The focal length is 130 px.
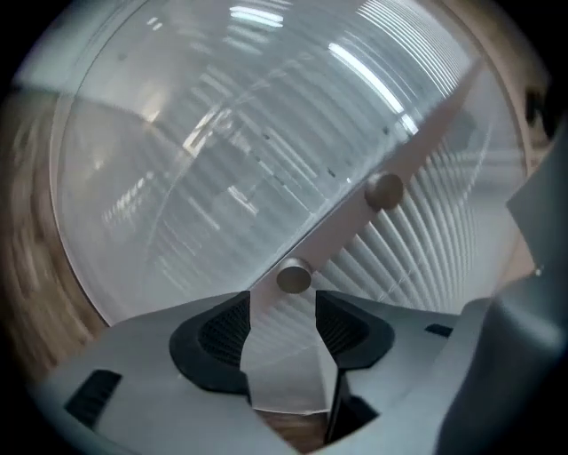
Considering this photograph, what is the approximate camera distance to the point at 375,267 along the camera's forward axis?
0.158 meters

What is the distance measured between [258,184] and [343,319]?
128 mm

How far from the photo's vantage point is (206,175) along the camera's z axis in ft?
0.403

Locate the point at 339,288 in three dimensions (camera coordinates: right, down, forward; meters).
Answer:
(0.072, 0.080, 0.160)

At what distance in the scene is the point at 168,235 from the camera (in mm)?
138

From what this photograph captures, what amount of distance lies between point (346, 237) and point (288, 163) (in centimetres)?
9.6

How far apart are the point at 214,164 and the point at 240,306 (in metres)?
0.130

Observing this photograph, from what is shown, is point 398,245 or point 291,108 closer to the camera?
point 291,108

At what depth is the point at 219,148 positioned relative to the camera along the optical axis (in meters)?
0.116

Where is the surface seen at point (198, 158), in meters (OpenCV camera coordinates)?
(-0.090, -0.072, 0.117)

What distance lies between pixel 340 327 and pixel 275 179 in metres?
0.129

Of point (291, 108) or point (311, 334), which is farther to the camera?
point (311, 334)

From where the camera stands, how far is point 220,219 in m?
0.136

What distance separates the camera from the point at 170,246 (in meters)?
0.142

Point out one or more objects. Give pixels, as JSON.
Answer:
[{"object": "round knob", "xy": [294, 277]}, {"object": "pale frame strip", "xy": [355, 222]}]

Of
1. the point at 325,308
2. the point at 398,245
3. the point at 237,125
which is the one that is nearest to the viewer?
the point at 325,308

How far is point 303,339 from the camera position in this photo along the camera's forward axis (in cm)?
18.3

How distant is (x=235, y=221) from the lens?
13.7 cm
